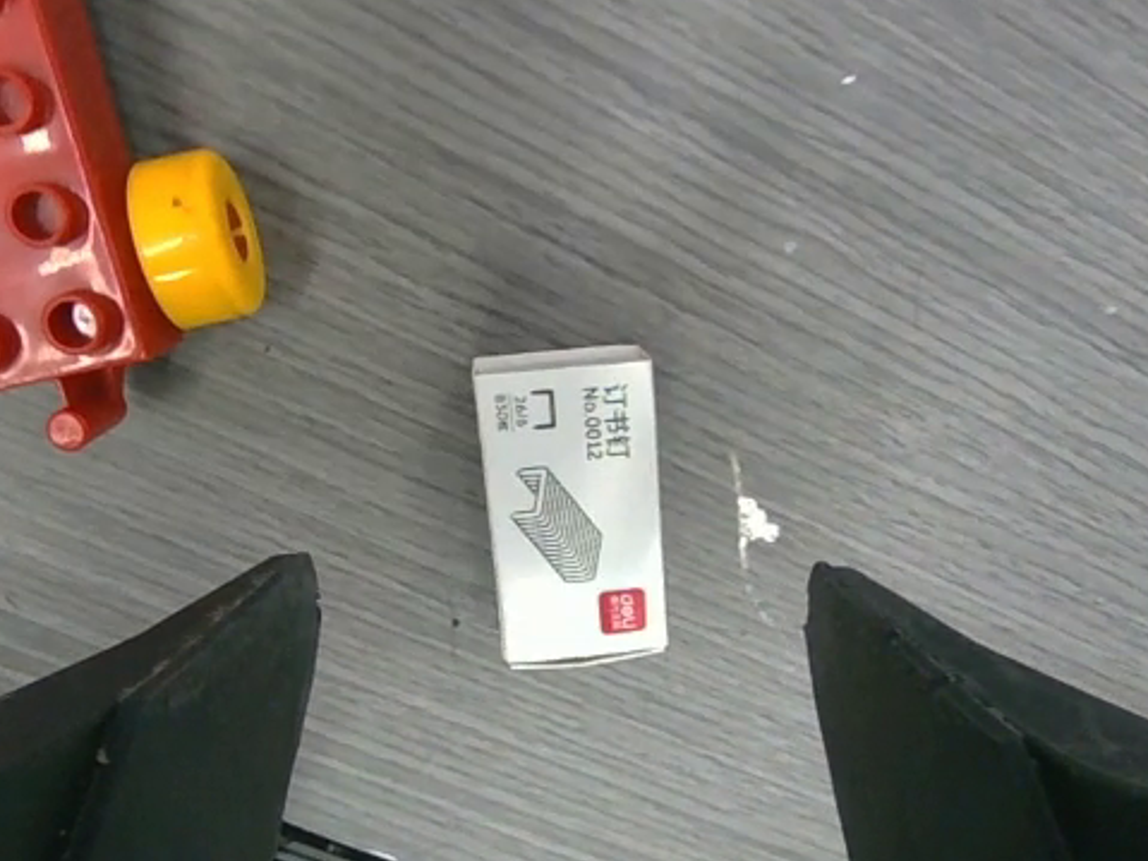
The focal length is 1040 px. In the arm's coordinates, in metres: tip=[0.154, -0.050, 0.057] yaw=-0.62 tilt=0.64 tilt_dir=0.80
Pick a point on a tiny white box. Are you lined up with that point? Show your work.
Tiny white box: at (564, 401)
Going straight down, the gripper lands at: (535, 524)
Gap right in the image ≈ 0.004 m
Gap up in the image ≈ 0.022 m
Image right, in the arm's axes = (cos(yaw), sin(yaw)) = (cos(-0.62), sin(-0.62)) = (0.814, -0.581)
Image up, in the arm's axes = (-sin(yaw), cos(yaw)) = (0.581, 0.814)
Move = gap right × image right + gap up × image up = 0.004 × (0.814, -0.581) + 0.022 × (0.581, 0.814) = (0.016, 0.016) m
Goal = tip + move = (0.154, -0.050) + (0.016, 0.016) = (0.170, -0.034) m
Length of the move = √(0.016² + 0.016²) = 0.023 m
Lined up (within 0.02 m)? 0.023 ≥ 0.02, so no
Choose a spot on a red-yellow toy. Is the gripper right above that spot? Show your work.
Red-yellow toy: at (41, 257)
Going straight down, the gripper lands at: (535, 524)
Gap right in the image ≈ -0.074 m
Gap up in the image ≈ 0.047 m
Image right, in the arm's axes = (cos(yaw), sin(yaw)) = (cos(-0.62), sin(-0.62)) = (0.814, -0.581)
Image up, in the arm's axes = (-sin(yaw), cos(yaw)) = (0.581, 0.814)
Move = gap right × image right + gap up × image up = -0.074 × (0.814, -0.581) + 0.047 × (0.581, 0.814) = (-0.033, 0.081) m
Goal = tip + move = (0.154, -0.050) + (-0.033, 0.081) = (0.121, 0.031) m
Length of the move = √((-0.033)² + 0.081²) = 0.087 m
Lined up (within 0.02 m)? 0.087 ≥ 0.02, so no
